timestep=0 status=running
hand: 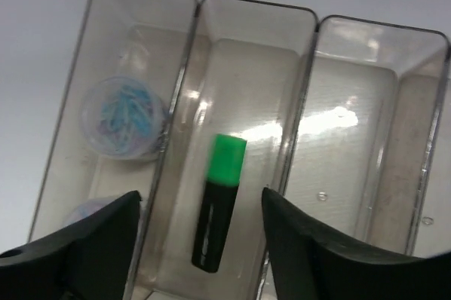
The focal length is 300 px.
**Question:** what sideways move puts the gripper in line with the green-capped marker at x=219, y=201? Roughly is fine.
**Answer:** 12 millimetres to the right.

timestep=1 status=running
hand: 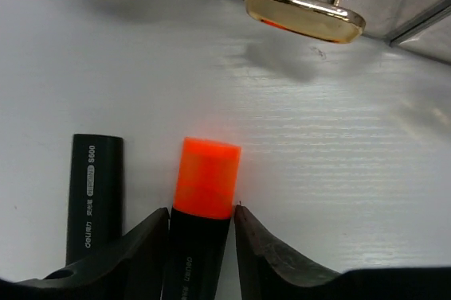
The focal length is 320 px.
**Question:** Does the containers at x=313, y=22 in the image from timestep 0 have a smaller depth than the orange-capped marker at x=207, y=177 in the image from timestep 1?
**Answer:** Nope.

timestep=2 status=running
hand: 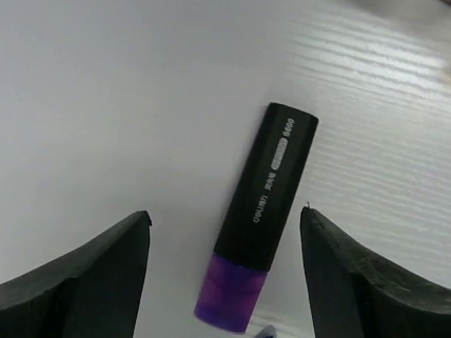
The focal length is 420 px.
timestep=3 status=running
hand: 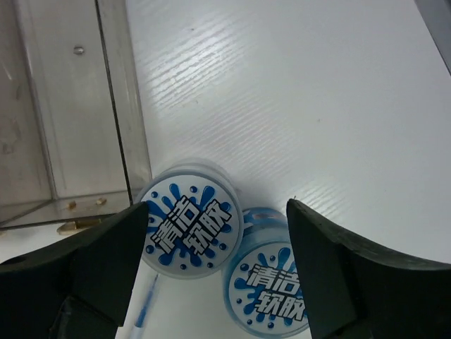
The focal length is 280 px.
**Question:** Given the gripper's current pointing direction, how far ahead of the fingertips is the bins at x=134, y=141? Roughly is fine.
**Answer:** 74 millimetres.

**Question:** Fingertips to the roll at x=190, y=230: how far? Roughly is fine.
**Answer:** 21 millimetres.

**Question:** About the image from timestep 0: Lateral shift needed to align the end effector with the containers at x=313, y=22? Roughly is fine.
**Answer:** 72 millimetres to the right.

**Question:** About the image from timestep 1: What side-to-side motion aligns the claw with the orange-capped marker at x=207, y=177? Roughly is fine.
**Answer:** 3 millimetres to the right.

